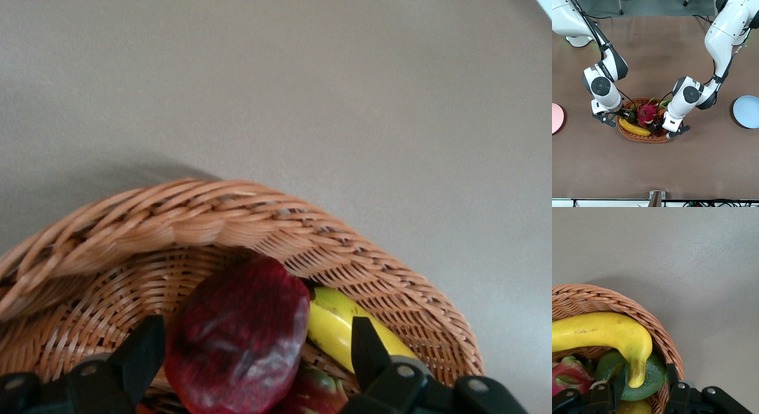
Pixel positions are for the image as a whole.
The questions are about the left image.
Query: What is the lateral distance, with direction, from the gripper tips to the apple @ 237,342?
Result: 9 mm to the left.
